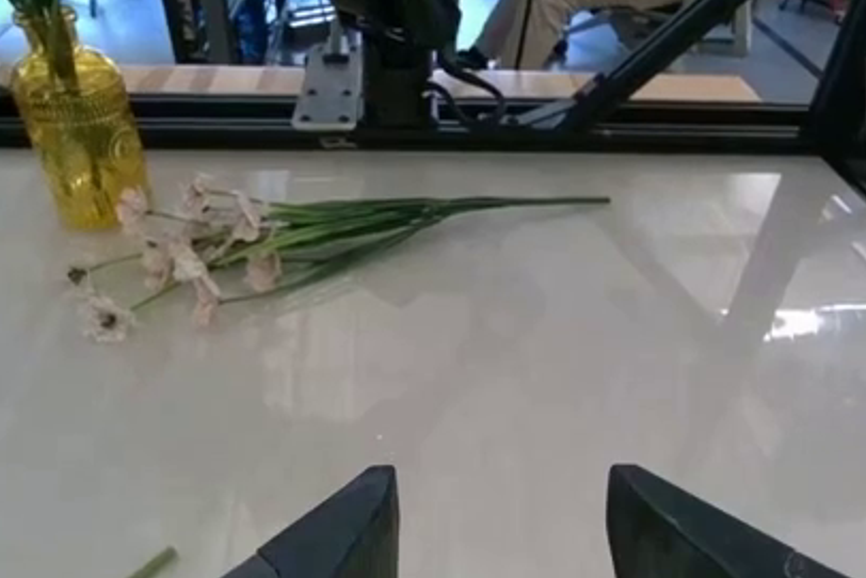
Could you tell me how far to the left or right the yellow vase is from the fingers? left 23.6 centimeters
Looking at this wrist-camera photo, should the end effector go up or down to be pointed right at the yellow vase? up
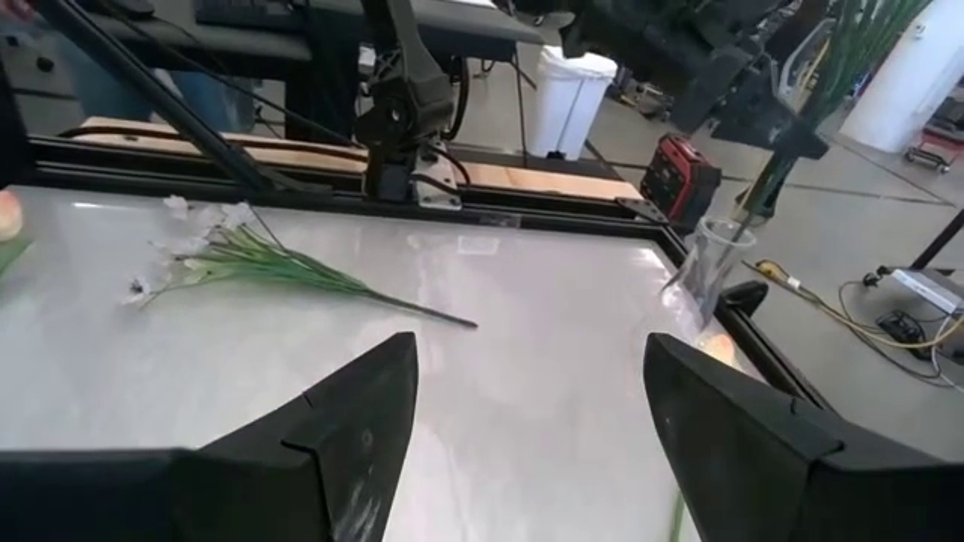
Could you tell me how far to the left or right the stem at pixel (372, 294) is from the fingers? left 12.0 centimeters
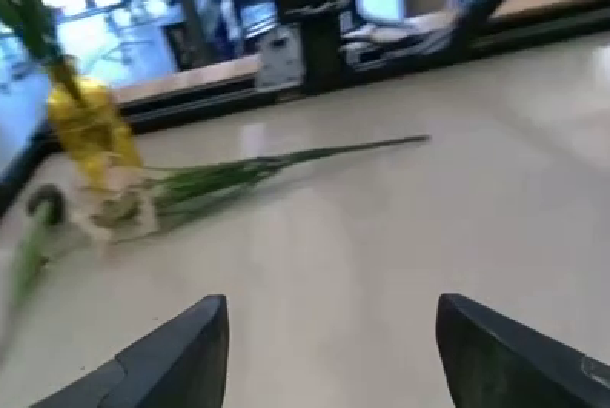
Could you tell me how far to the left or right the yellow vase is from the fingers? left 20.0 centimeters
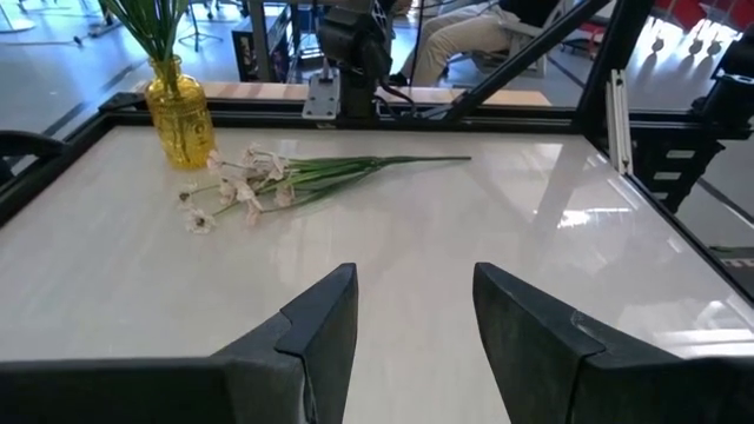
Could you tell me how far to the left or right the yellow vase is from the fingers? left 24.7 centimeters
